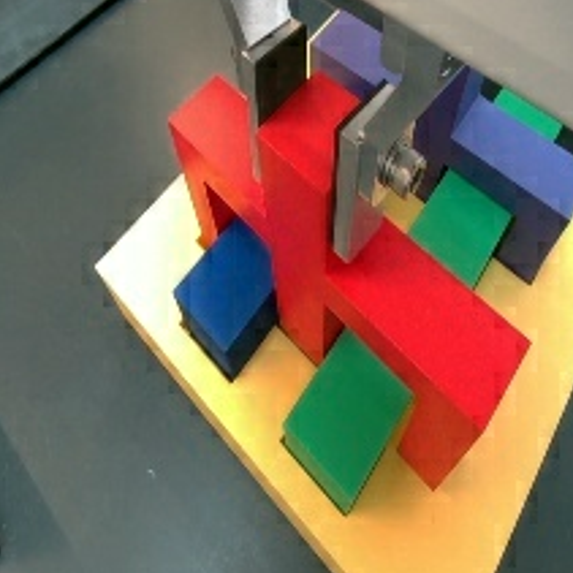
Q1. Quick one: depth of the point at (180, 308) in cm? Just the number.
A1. 20.8

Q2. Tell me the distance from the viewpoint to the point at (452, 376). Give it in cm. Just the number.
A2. 13.9

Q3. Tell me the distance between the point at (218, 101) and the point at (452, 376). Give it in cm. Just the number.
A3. 13.6

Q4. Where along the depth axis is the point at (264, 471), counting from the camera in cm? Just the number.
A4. 19.7

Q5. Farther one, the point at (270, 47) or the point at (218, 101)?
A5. point at (218, 101)

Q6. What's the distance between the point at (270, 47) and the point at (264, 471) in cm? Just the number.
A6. 13.7

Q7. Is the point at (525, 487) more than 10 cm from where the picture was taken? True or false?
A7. True

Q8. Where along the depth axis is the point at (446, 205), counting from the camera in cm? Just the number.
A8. 21.8

